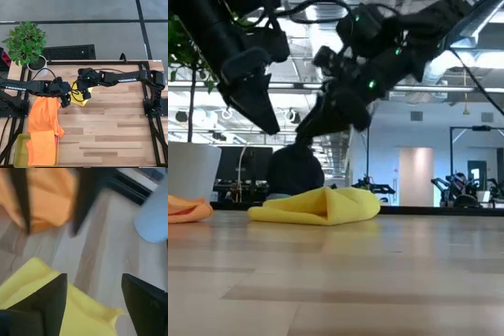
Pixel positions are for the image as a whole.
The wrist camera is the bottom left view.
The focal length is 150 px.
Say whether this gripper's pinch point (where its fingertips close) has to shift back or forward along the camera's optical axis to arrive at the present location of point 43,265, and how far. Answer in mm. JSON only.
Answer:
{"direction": "forward", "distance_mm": 115}

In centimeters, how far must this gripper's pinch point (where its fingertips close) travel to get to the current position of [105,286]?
16.7

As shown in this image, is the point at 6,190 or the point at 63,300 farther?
the point at 6,190

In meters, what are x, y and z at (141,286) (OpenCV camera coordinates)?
(0.030, 0.019, 0.081)

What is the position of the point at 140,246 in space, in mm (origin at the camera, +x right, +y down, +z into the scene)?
(133, -11, 359)

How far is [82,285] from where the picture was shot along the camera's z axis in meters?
0.250

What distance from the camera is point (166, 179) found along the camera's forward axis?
0.300 m

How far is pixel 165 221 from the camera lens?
1.051 feet

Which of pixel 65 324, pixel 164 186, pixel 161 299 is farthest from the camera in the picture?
pixel 164 186

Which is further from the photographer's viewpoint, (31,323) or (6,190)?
(6,190)

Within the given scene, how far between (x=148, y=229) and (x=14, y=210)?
0.942ft

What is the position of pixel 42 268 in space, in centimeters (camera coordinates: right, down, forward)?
(-6.1, 2.4, 22.0)

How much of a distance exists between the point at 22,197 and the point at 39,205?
0.564 feet

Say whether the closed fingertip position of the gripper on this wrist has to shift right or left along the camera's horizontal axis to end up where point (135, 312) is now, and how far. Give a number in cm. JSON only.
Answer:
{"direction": "right", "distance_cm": 2.1}

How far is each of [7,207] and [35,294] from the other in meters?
0.216

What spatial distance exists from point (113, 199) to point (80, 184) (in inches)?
12.22

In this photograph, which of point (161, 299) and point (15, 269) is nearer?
point (161, 299)

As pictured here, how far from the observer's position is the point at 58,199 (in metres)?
0.279

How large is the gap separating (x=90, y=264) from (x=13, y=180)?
207 millimetres

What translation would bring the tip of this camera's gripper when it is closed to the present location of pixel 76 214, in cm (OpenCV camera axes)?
(-1.4, -4.7, 0.4)

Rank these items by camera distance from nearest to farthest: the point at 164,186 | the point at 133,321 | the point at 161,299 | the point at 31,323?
the point at 31,323
the point at 161,299
the point at 133,321
the point at 164,186

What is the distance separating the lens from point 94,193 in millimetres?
104

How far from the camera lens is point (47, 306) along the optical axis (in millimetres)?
61

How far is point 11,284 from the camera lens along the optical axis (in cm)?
19.6

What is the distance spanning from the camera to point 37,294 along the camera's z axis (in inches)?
2.79

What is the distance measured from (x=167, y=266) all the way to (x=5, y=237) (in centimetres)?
35.5

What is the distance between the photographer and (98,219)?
13.47 inches
